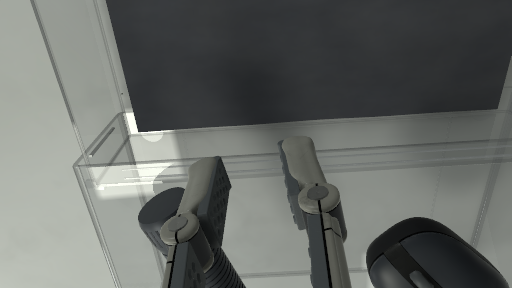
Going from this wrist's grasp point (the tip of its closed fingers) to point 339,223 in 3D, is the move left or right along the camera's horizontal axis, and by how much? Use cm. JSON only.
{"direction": "right", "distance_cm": 2.4}

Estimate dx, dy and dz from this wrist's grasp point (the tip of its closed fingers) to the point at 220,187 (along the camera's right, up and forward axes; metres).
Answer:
(-0.012, 0.000, 0.003)

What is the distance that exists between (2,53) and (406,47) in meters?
0.289

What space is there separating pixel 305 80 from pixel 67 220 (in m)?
0.251

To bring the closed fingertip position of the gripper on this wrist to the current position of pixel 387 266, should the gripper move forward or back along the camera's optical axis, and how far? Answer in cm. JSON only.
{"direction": "forward", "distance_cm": 8.2}

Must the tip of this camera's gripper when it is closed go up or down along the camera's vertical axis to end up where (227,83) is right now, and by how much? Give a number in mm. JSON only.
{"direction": "up", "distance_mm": 60}

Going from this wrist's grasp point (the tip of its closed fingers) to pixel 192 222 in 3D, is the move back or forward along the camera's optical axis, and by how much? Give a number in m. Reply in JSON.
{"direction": "back", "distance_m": 0.023}

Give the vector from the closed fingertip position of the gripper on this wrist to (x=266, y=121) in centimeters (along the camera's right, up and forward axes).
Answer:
(0.9, 3.3, 14.6)

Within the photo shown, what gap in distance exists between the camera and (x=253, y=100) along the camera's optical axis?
0.876 feet

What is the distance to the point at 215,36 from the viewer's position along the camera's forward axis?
9.66 inches

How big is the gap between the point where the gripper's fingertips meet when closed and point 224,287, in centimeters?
11.2

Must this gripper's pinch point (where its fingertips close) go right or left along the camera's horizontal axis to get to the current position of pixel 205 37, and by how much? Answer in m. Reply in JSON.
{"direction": "left", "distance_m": 0.034}

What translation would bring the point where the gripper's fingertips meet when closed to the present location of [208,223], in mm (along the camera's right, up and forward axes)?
(-14, -9, -17)

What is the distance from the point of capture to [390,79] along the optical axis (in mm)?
260

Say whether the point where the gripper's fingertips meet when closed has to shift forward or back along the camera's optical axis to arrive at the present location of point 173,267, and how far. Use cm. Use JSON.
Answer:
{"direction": "back", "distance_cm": 3.6}

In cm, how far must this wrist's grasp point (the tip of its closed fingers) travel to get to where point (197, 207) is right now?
2.3

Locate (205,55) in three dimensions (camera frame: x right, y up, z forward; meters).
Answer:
(-0.035, 0.062, 0.251)

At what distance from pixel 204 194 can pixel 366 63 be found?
7.16 inches

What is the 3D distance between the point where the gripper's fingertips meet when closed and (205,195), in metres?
0.019

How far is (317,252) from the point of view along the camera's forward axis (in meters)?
0.084
